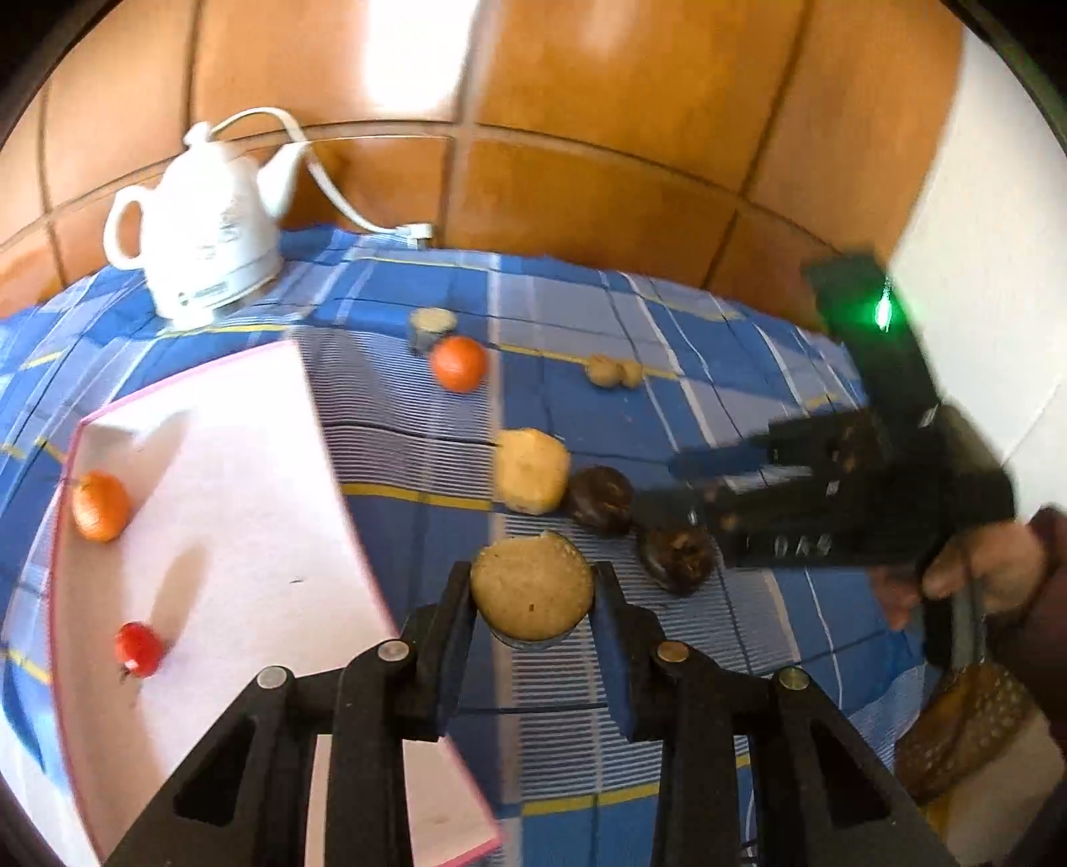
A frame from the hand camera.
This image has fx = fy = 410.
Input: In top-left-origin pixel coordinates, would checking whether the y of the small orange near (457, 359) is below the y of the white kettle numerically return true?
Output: No
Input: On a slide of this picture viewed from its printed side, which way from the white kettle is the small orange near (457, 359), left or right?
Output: Right
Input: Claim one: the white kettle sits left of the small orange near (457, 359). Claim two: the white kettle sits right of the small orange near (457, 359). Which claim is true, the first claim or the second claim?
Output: The first claim
